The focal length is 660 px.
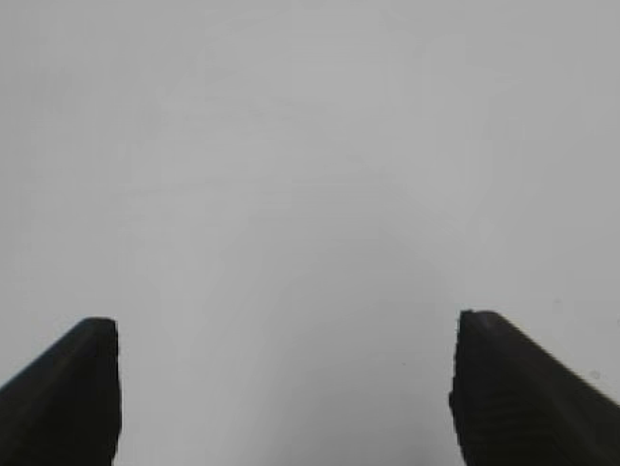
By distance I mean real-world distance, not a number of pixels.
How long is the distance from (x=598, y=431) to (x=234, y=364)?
0.296 meters

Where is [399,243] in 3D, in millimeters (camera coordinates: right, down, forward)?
(55, 7, 408)

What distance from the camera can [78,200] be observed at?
0.428m

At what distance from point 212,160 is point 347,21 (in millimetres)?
173

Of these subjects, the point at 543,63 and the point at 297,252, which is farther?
the point at 543,63

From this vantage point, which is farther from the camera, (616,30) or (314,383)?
(616,30)

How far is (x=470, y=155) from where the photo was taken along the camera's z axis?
0.447 meters

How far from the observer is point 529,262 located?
1.309 feet

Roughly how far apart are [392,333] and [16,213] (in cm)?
24.7

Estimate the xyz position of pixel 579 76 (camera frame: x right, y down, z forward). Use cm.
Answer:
(19.5, -11.3, 48.8)

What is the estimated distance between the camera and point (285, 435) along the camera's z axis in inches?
13.45

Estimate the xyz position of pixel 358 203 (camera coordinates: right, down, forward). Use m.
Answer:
(0.031, -0.019, 0.425)

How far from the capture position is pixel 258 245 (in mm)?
407

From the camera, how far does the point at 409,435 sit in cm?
34.2

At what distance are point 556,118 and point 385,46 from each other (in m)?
0.136

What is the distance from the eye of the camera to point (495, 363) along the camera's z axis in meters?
0.100

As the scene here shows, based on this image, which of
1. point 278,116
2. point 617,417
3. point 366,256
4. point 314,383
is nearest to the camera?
point 617,417

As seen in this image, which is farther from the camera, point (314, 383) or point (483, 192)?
point (483, 192)

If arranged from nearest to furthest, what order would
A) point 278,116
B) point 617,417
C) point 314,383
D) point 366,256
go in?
point 617,417, point 314,383, point 366,256, point 278,116

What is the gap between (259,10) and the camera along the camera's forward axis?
53.5 centimetres

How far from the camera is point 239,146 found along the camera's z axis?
453 mm

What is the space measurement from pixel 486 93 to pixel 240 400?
0.918 feet

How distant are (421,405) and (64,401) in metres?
0.281
